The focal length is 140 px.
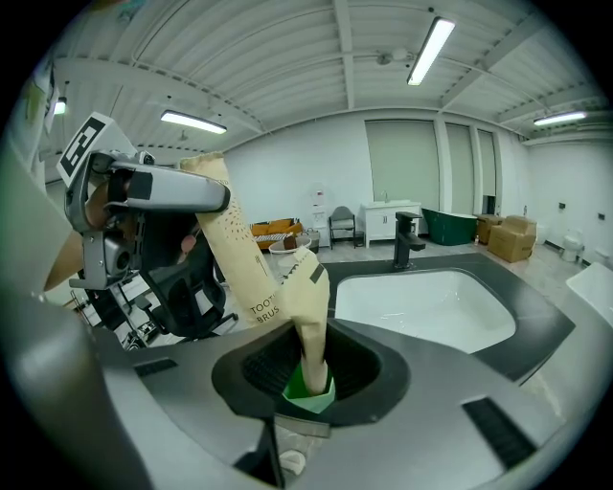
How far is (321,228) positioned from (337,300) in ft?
9.306

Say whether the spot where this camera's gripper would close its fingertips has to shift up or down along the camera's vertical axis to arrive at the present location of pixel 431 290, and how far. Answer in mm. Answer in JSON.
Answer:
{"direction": "down", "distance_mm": 85}

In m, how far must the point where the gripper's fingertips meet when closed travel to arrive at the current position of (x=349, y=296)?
0.353

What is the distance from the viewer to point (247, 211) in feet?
12.051

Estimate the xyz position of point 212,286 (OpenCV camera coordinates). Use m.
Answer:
(-0.719, 0.290, 0.946)

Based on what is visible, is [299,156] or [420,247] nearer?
[420,247]

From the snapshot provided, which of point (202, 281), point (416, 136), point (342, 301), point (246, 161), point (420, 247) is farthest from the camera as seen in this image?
point (246, 161)

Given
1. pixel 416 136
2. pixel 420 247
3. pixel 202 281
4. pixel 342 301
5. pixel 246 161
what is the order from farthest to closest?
pixel 246 161
pixel 416 136
pixel 202 281
pixel 342 301
pixel 420 247

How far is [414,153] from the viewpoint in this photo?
95.05 inches

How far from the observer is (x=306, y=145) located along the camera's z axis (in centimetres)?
280.0

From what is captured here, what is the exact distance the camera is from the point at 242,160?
321.4 cm

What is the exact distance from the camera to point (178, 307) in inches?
28.17

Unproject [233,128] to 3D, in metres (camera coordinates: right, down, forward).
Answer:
(-1.751, -2.764, 2.579)

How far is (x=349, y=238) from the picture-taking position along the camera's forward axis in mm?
3357

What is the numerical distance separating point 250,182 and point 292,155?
4.168 feet

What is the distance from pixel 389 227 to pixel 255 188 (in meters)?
3.216

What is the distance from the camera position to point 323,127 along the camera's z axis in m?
2.587

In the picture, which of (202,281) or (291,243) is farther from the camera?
(291,243)

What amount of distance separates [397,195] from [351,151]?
1363mm

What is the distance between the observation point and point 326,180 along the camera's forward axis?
297.3cm

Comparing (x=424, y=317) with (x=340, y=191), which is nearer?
(x=424, y=317)

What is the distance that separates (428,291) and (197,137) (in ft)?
14.839

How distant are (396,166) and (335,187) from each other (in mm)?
1421

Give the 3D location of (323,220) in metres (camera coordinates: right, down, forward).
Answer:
(0.311, -0.582, 3.071)

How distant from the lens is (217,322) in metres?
0.878

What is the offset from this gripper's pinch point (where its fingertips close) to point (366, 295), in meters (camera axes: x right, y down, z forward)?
(0.186, 0.095, 0.315)

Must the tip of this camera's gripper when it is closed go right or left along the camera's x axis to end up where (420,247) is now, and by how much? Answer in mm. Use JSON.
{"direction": "right", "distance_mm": 286}
